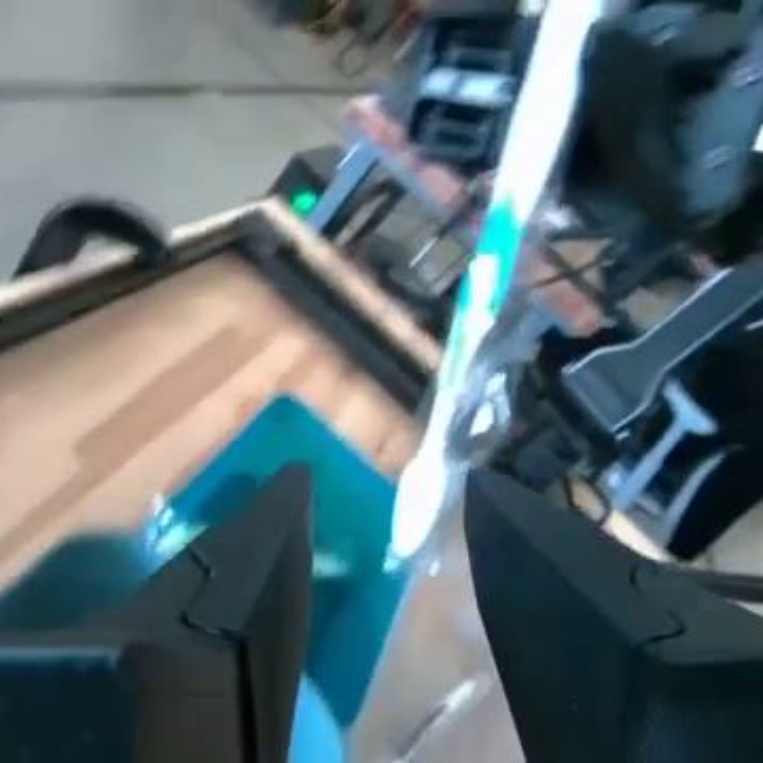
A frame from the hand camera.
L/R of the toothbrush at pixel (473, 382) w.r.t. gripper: Right
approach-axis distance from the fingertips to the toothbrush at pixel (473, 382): 88 millimetres
